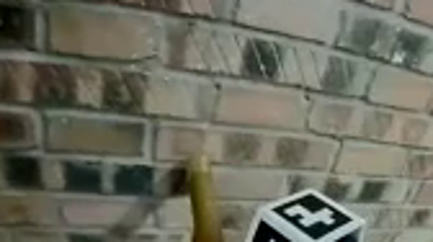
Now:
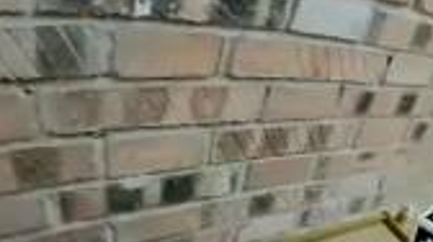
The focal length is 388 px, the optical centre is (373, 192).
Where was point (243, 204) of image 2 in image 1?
[407, 214]
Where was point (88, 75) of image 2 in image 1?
[350, 96]
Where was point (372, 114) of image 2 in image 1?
out of view
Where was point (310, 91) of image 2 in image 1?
out of view
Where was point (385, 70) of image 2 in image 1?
out of view
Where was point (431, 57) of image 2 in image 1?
out of view
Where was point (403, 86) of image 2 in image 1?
out of view
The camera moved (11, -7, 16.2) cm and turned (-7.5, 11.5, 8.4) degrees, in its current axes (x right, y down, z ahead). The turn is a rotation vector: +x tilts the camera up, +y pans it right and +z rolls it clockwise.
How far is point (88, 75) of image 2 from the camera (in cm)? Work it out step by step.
Match in image 1: (350, 96)
Lens distortion: too large to triangulate
Depth: about 30.4 cm
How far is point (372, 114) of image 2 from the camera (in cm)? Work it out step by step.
Match in image 1: out of view, so can't triangulate
Depth: about 62.1 cm
